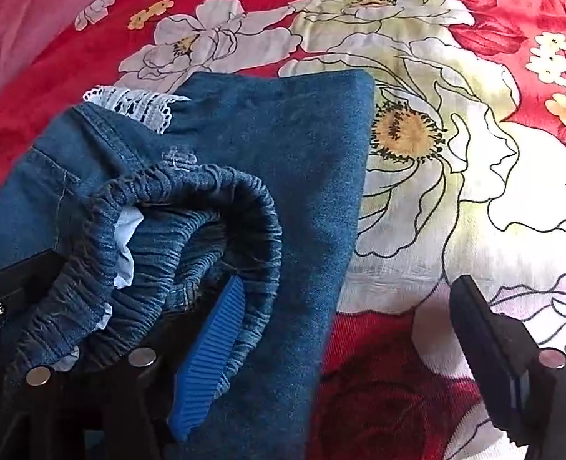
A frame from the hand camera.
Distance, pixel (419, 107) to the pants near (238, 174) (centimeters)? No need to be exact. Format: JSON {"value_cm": 11}
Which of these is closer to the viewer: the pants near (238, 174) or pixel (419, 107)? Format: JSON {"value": "pants near (238, 174)"}
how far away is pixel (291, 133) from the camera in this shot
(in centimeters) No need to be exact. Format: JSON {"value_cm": 16}
